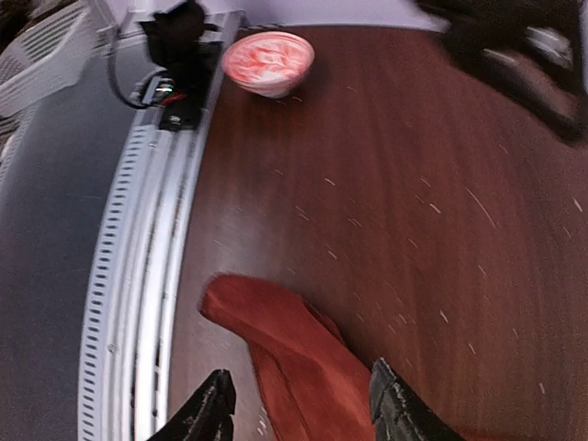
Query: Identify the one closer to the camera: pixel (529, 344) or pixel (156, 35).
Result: Comparing pixel (529, 344) with pixel (156, 35), the nearer to the camera is pixel (529, 344).
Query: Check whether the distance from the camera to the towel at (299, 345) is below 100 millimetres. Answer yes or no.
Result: No.
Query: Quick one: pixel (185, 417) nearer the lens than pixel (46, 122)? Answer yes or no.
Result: Yes.
